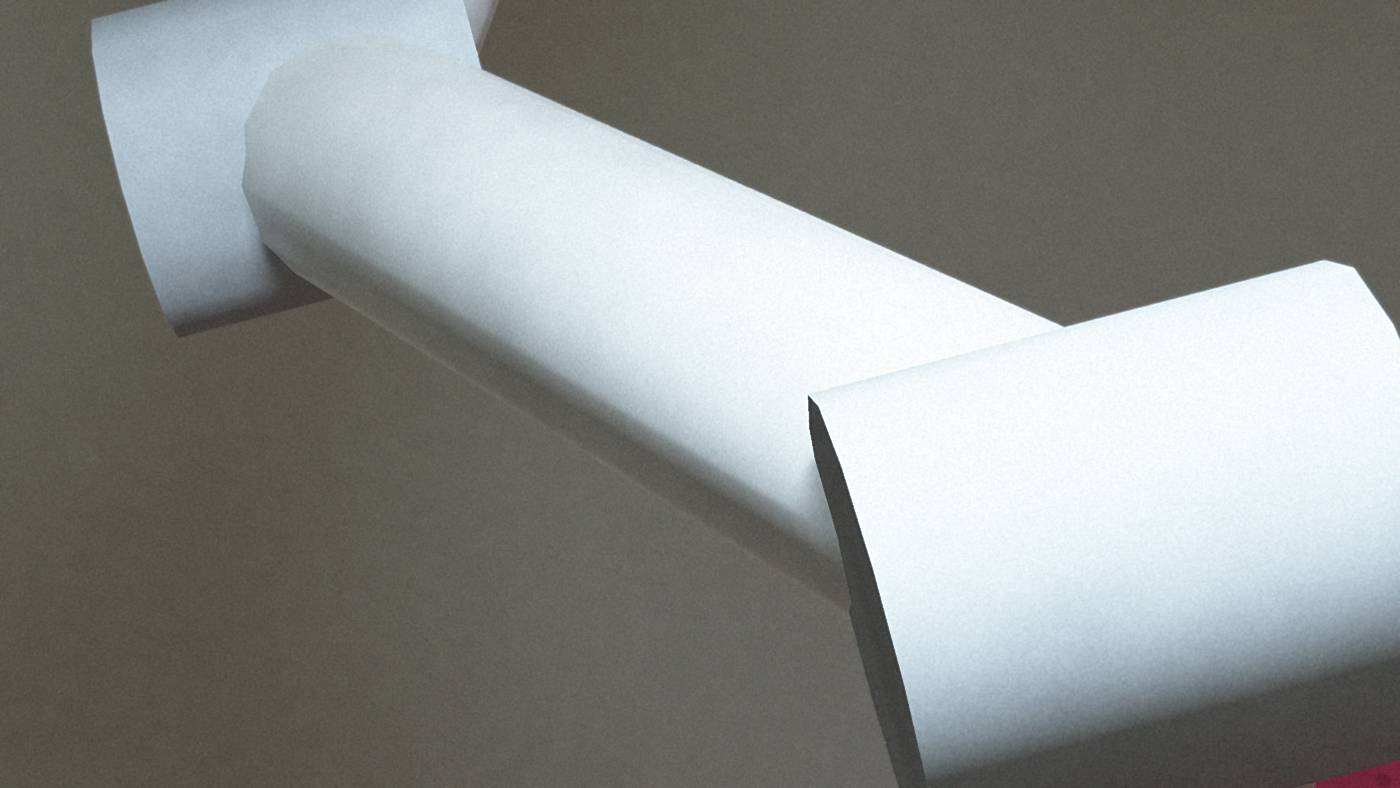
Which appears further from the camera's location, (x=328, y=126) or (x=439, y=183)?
(x=328, y=126)

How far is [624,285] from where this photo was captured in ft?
2.098

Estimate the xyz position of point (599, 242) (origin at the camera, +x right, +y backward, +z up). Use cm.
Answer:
(-2.0, -65.3, 3.0)

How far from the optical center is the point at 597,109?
1.968m

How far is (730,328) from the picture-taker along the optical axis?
608 millimetres

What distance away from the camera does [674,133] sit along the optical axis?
6.405ft

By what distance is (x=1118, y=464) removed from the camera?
1.685ft

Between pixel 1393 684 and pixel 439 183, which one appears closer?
pixel 1393 684

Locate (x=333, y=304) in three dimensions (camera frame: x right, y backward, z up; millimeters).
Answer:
(-214, -1913, 52)

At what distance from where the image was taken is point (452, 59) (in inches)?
30.73

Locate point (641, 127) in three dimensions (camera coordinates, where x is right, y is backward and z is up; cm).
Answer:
(-3.5, -195.7, 15.9)

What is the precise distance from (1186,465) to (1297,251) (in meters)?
1.380

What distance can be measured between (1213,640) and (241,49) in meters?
0.364

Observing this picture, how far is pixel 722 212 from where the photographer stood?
0.643m

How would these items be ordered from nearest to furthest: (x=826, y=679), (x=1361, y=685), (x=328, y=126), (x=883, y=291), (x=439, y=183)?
1. (x=1361, y=685)
2. (x=883, y=291)
3. (x=439, y=183)
4. (x=328, y=126)
5. (x=826, y=679)

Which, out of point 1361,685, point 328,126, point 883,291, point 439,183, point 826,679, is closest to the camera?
point 1361,685

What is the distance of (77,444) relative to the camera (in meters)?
1.880

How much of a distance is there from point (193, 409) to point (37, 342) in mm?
111

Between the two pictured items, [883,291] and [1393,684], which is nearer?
[1393,684]

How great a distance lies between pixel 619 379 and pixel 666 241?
29mm

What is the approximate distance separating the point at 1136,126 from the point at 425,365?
1.440 feet

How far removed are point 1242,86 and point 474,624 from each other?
55.6 cm

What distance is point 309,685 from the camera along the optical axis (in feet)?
5.847
